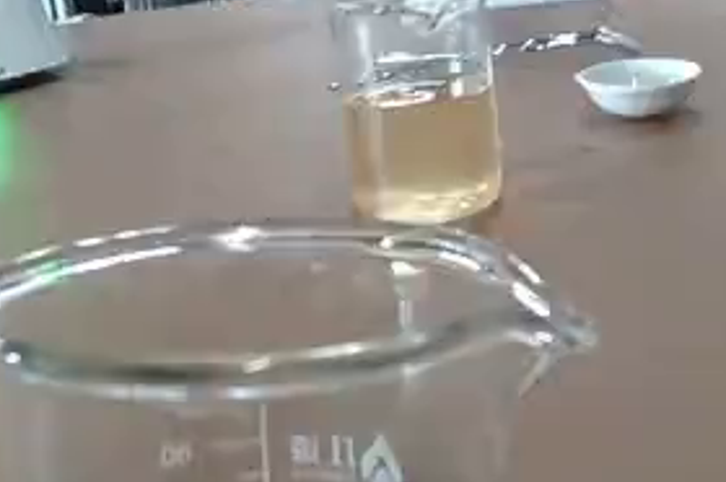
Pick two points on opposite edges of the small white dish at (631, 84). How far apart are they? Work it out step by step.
Physical span ≈ 5.8 cm
Opposite edges: (584, 88), (693, 88)
Span in pixels = 693 − 584 = 109 px
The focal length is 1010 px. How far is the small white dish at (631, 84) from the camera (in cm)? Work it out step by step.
Distance = focal length × physical span ÷ span in pixels = 1010 × 5.8 ÷ 109 = 53.7 cm
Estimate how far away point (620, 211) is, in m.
0.426
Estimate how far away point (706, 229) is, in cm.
39.4
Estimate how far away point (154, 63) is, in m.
1.037
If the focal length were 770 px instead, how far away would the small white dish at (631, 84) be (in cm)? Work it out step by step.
Distance = focal length × physical span ÷ span in pixels = 770 × 5.8 ÷ 109 = 41.0 cm
